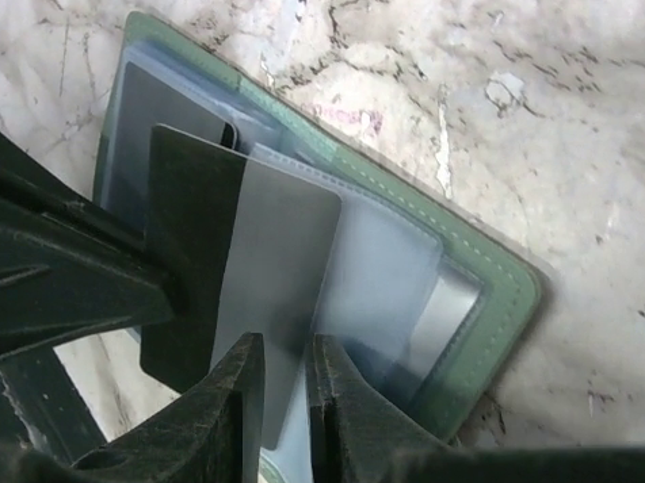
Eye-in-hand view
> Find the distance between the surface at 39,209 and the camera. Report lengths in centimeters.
around 16.4 cm
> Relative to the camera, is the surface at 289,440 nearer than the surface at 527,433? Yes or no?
no
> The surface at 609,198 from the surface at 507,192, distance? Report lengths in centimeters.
around 1.9 cm
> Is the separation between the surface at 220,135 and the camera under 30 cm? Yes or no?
yes
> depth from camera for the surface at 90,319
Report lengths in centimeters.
around 16.9 cm
